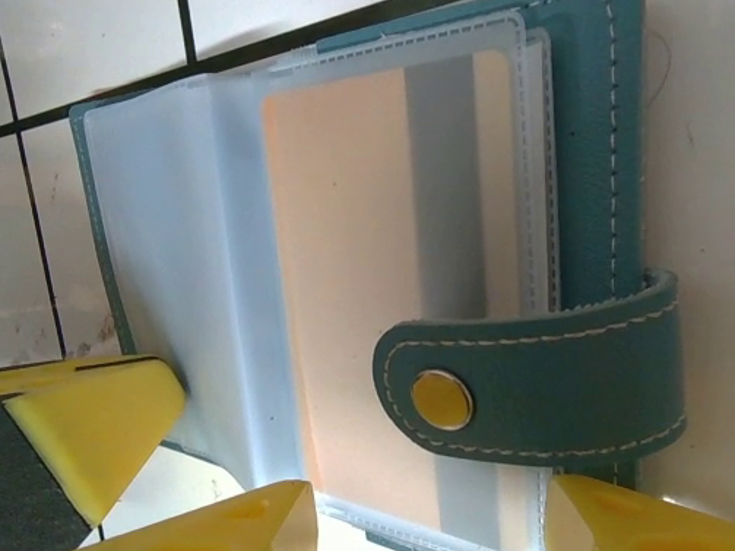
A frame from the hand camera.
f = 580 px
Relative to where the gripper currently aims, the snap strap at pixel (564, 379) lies two centimetres to the right and three centimetres up.
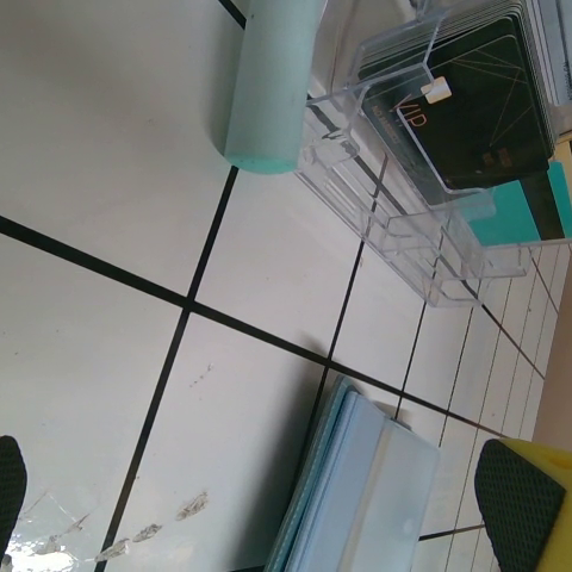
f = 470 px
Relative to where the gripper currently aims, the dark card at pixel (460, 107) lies eight centimetres to the right and five centimetres up.
